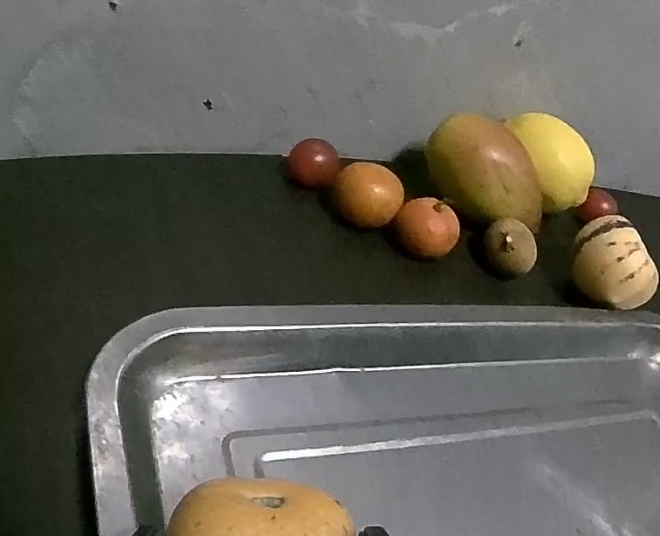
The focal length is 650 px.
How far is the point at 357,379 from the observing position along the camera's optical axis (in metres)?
0.242

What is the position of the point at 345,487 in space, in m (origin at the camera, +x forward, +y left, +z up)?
(0.206, -0.006, -0.073)

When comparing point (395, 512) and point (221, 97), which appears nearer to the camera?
point (395, 512)

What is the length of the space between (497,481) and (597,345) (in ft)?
0.351

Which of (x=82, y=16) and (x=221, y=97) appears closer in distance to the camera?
(x=82, y=16)

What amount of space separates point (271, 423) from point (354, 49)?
0.196 meters

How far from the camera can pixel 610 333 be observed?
298 mm

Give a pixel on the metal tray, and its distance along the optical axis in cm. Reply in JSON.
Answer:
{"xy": [517, 344], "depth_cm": 27.5}

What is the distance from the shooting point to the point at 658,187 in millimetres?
470

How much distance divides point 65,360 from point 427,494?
13.7 centimetres

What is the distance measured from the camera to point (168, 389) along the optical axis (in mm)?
214

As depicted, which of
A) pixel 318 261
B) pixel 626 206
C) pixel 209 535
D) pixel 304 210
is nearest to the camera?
pixel 209 535

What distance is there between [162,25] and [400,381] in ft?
0.617

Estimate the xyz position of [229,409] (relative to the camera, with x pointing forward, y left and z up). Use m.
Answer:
(0.215, 0.035, -0.049)

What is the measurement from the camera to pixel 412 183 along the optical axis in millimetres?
362

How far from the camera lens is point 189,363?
0.220 metres

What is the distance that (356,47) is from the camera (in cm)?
31.5

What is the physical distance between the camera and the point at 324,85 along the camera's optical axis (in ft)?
1.068
